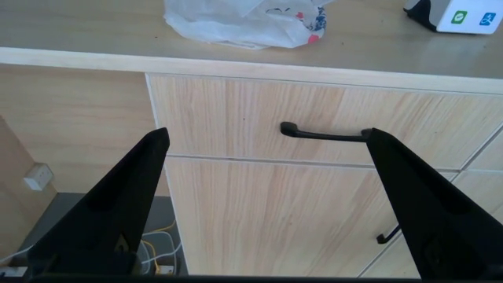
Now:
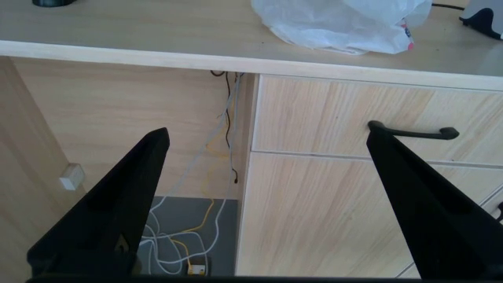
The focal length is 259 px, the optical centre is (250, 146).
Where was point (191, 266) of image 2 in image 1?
[158, 266]
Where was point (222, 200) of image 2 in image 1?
hidden
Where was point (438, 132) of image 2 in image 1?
[359, 134]
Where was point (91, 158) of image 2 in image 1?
[56, 157]
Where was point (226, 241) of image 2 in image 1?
hidden
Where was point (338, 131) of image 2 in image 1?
[249, 133]
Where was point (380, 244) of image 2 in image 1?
[331, 248]
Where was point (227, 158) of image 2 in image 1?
hidden
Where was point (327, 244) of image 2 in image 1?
[275, 248]
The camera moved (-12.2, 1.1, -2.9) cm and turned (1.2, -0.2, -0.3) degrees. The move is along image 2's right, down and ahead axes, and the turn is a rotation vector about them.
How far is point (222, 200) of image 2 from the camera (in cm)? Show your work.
In image 1: hidden, so can't triangulate
Depth by eye ≈ 126.0 cm
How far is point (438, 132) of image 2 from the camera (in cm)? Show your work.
In image 1: (359, 134)
Lens distortion: small
With the camera's turn undone = (359, 134) rotated by (-1.2, 0.2, 0.3) degrees = (360, 140)
Disparity in x = 360 - 438 = -78 px
Pixels from centre = 360 - 250 = 110 px
Depth = (focal length · move right - pixels from centre · move ahead) / disparity = (259 · (-12.2) - 110 · (-2.9)) / (-78) = (-3159.8 - (-319)) / (-78) = -2840.8 / (-78) = 36.4 cm
